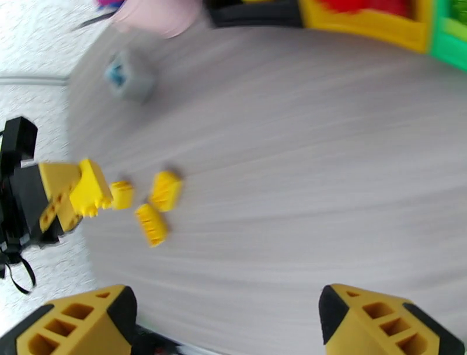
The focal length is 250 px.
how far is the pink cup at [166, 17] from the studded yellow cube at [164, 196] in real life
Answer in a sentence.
It's about 25.0cm.

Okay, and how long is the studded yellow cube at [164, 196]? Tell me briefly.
Best guess, 5.8cm.

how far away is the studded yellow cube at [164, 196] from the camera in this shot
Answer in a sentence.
Its depth is about 33.0cm.

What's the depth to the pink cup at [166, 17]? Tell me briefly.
Approximately 26.9cm.

